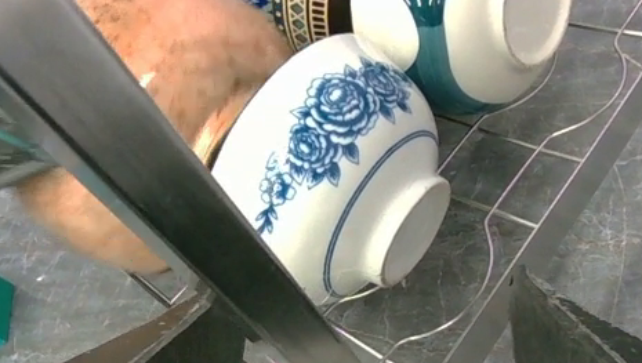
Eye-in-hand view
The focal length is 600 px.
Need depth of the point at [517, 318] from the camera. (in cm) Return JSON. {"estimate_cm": 13.2}
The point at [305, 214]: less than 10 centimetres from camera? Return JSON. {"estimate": false}
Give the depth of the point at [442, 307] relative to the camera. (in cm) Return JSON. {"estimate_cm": 29.1}
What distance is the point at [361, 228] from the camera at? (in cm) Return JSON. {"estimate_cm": 20.9}
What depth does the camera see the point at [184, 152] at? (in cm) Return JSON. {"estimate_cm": 7.0}
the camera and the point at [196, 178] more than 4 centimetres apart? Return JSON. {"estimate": true}
